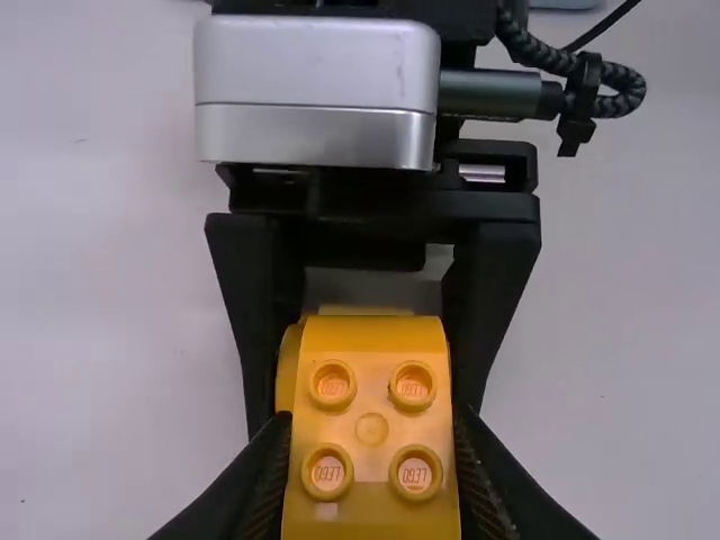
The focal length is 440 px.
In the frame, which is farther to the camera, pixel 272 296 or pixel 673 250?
pixel 673 250

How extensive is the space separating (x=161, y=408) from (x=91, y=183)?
0.462ft

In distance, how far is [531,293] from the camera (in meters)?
0.196

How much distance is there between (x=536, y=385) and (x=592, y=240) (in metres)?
0.087

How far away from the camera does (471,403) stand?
137 mm

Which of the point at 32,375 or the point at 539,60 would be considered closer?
the point at 539,60

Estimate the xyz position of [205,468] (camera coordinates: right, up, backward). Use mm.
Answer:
(-57, -67, -151)

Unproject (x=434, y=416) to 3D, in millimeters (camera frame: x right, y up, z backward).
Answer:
(13, -29, -89)

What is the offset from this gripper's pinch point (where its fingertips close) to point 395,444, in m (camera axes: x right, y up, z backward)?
(0.005, 0.001, 0.008)

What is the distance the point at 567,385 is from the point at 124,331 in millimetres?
181

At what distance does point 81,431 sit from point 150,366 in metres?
0.031

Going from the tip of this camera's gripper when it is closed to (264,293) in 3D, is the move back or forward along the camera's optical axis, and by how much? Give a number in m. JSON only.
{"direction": "forward", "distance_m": 0.036}

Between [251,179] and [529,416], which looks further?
[529,416]

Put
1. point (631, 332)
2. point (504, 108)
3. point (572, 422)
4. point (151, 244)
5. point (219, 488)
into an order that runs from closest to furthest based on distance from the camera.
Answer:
1. point (219, 488)
2. point (504, 108)
3. point (572, 422)
4. point (631, 332)
5. point (151, 244)

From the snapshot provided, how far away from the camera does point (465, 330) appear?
13.2 cm

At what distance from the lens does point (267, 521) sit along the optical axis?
0.227 ft

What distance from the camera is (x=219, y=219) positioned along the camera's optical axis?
0.126 metres

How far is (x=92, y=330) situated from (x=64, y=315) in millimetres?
16

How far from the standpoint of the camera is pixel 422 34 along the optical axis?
0.079 metres

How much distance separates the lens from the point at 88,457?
15.3 cm

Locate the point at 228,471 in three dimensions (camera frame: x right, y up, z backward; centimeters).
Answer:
(-2.1, -3.0, -6.6)

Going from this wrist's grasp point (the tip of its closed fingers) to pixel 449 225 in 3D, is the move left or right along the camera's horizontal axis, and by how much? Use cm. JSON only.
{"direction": "right", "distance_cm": 2.2}

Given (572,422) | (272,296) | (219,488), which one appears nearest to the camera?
(219,488)

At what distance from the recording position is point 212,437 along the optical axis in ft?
0.516

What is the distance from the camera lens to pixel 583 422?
0.162m

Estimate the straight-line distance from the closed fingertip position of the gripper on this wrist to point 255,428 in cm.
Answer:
6.2

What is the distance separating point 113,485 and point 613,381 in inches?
7.36
